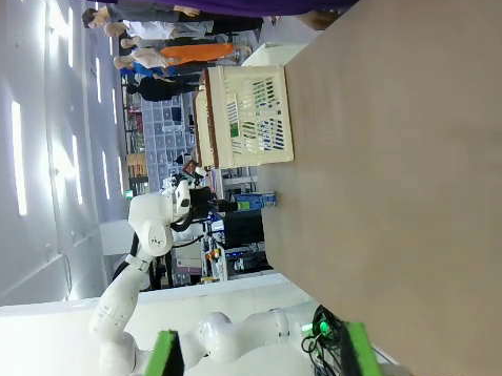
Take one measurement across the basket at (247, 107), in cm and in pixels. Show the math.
Real size ≈ 23.0 cm
Opposite edges: (237, 67), (247, 165)
Apparent size = √((247 − 237)² + (165 − 67)²) = 99 px
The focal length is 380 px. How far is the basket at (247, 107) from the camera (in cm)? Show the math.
Depth = focal length × real size ÷ apparent size = 380 × 23.0 ÷ 99 = 88.3 cm
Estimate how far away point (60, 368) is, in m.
1.85
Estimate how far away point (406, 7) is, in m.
0.39
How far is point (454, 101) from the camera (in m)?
0.35
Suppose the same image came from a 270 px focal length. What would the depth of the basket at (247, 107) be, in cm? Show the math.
Depth = focal length × real size ÷ apparent size = 270 × 23.0 ÷ 99 = 62.7 cm
